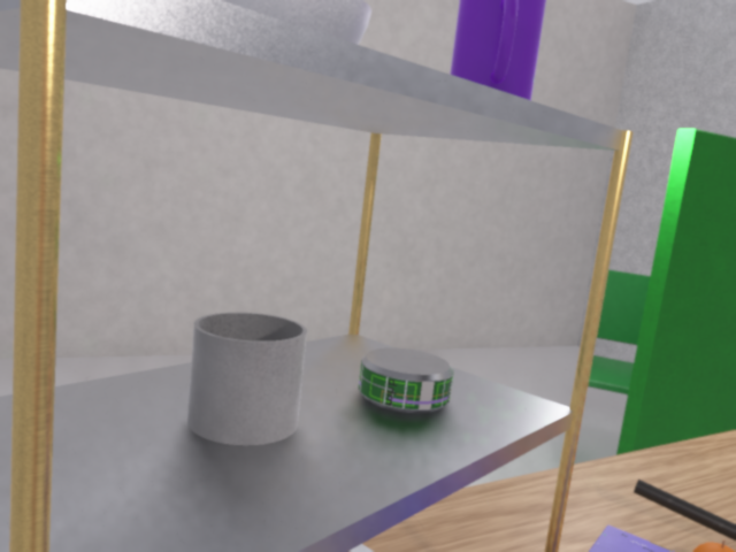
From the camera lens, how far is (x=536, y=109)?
1.446 feet

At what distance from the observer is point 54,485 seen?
0.38 m

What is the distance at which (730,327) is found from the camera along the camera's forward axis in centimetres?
215.1

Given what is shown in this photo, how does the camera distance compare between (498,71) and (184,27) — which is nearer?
(184,27)

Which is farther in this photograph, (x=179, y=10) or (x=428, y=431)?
(x=428, y=431)

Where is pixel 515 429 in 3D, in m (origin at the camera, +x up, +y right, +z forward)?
(-0.131, 0.126, 0.546)

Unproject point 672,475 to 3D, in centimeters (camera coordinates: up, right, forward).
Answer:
(-35.8, 54.6, 115.3)

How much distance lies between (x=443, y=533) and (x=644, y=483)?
31.0 centimetres

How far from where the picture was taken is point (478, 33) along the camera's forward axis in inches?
19.59

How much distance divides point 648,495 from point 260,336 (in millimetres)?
693

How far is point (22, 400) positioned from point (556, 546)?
0.56m

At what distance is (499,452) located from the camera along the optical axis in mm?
504

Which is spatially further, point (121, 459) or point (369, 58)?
point (121, 459)

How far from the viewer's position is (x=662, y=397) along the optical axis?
2029 millimetres

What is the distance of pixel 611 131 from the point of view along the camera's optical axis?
544 millimetres

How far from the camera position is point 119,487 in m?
0.39

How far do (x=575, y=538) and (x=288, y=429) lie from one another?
2.010ft
